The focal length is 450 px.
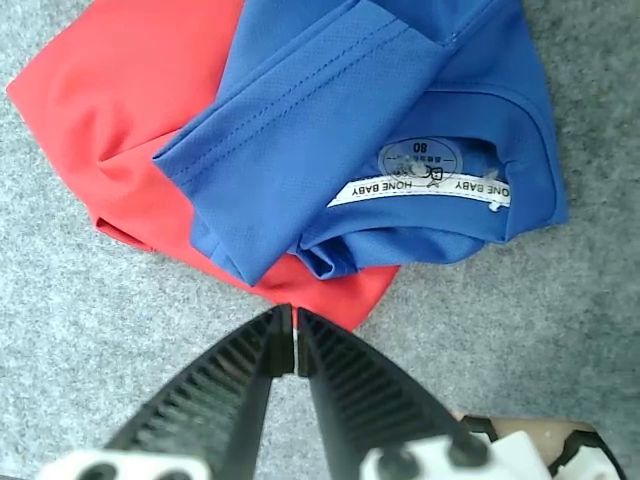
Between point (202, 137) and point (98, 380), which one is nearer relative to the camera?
point (202, 137)

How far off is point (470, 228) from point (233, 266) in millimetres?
109

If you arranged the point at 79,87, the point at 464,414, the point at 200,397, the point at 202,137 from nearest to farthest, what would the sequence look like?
the point at 200,397 → the point at 202,137 → the point at 79,87 → the point at 464,414

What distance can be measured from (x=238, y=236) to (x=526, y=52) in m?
0.146

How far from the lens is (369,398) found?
3.75 inches

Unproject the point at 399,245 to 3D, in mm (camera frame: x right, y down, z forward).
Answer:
(37, 2, 208)

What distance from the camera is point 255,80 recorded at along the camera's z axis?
0.576ft

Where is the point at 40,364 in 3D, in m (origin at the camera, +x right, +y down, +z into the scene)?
(-0.170, 0.075, 0.276)

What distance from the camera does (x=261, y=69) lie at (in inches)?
6.94

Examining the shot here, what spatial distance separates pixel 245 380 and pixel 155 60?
0.157m

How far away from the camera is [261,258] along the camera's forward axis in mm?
196

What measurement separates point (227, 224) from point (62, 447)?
0.678 feet

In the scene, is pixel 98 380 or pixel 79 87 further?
pixel 98 380

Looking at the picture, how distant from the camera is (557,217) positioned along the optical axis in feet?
0.653

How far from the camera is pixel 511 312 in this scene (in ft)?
0.737

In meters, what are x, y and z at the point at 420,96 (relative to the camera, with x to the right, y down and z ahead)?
(0.044, -0.062, 0.195)

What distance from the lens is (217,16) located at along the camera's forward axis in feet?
0.625

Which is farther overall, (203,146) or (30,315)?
(30,315)

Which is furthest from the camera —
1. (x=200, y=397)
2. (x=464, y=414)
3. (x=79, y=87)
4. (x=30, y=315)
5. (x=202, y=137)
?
(x=30, y=315)

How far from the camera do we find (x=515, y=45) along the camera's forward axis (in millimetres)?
193

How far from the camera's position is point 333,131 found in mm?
182

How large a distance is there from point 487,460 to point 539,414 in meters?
0.184

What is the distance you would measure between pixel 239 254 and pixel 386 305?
84mm
